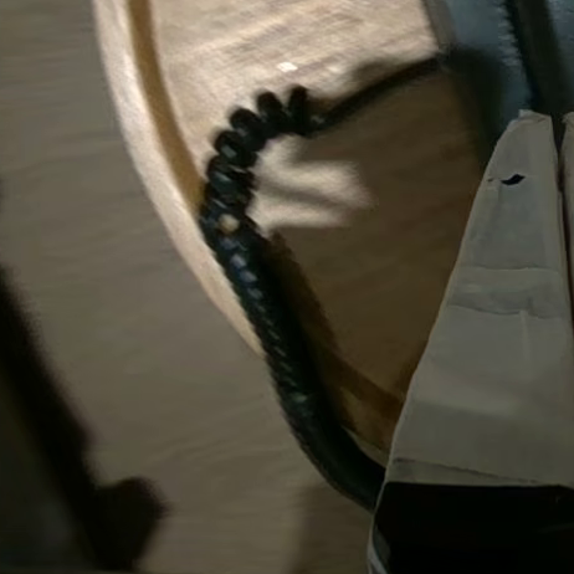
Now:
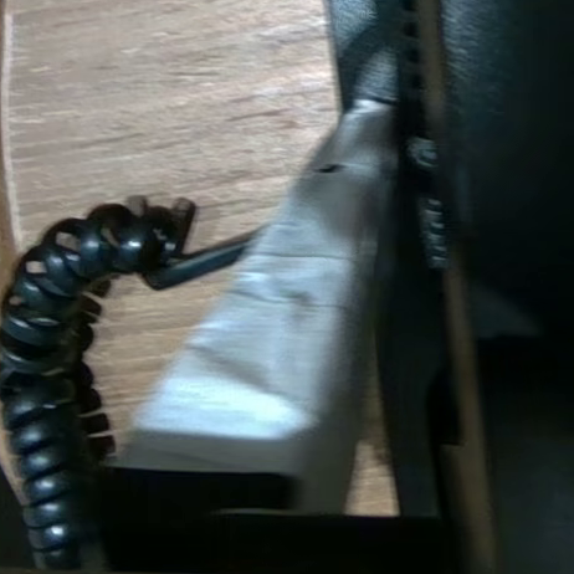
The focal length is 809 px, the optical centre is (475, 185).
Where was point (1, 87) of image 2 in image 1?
[157, 39]
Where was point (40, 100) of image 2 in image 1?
[183, 41]
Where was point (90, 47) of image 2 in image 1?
out of view
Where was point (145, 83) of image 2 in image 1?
[254, 16]
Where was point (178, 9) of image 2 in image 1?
out of view
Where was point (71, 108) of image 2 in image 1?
[206, 43]
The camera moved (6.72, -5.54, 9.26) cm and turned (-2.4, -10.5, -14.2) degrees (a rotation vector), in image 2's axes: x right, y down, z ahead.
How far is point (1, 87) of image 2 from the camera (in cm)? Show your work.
In image 1: (157, 39)
Lens distortion: small
Without the rotation = (157, 39) rotated by (2.4, 10.5, 14.2) degrees = (362, -41)
Disparity in x = 362 − 1 = 361 px
Pixels from centre = 362 − 475 = -113 px
Depth = (focal length × move right − pixels from centre × move ahead) / disparity = (809 × 6.72 − (-113) × 9.26) / 361 = (5436.48 − (-1046.38)) / 361 = 6482.86 / 361 = 18.0 cm
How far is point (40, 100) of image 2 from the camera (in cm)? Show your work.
In image 1: (183, 41)
Lens distortion: small
Without the rotation = (183, 41) rotated by (2.4, 10.5, 14.2) degrees = (384, -34)
Disparity in x = 384 − 40 = 344 px
Pixels from centre = 384 − 475 = -91 px
Depth = (focal length × move right − pixels from centre × move ahead) / disparity = (809 × 6.72 − (-91) × 9.26) / 344 = (5436.48 − (-842.66)) / 344 = 6279.14 / 344 = 18.3 cm
